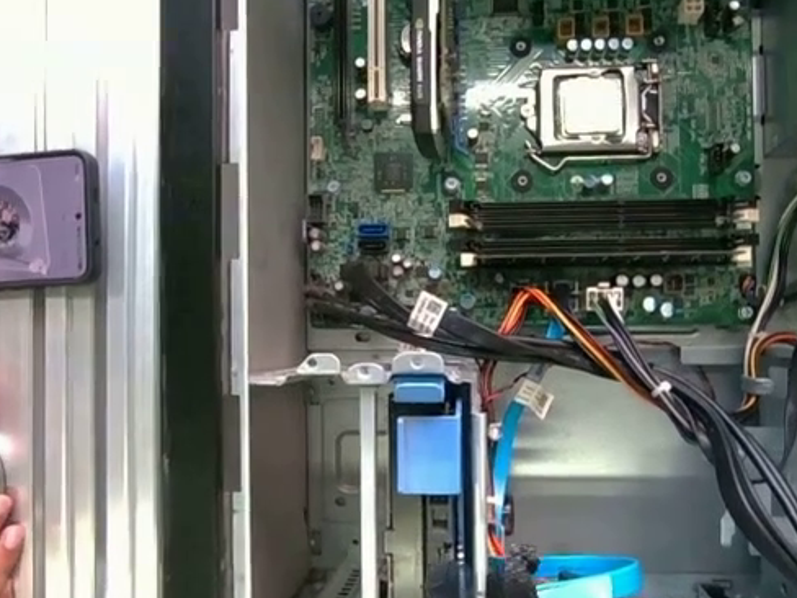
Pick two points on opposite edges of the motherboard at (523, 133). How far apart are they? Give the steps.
Actual size ≈ 24.3 cm
Endpoints: (309, 133), (752, 133)
Apparent size = 752 - 309 = 443 px
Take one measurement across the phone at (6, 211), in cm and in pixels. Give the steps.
Actual size ≈ 7.7 cm
Endpoints: (4, 158), (10, 287)
Apparent size = sqrt((10 - 4)^2 + (287 - 158)^2) = 129 px
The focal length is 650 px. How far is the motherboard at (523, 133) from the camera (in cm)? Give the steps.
Distance = focal length * actual size / apparent size = 650 * 24.3 / 443 = 35.7 cm
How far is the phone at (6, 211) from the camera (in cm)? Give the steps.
Distance = focal length * actual size / apparent size = 650 * 7.7 / 129 = 38.8 cm
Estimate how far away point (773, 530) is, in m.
0.244
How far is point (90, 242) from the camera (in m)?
0.377
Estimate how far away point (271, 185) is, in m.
0.307
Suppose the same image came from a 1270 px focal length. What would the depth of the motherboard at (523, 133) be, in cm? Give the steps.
Distance = focal length * actual size / apparent size = 1270 * 24.3 / 443 = 69.7 cm
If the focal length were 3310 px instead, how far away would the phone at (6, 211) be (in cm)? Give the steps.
Distance = focal length * actual size / apparent size = 3310 * 7.7 / 129 = 197.6 cm
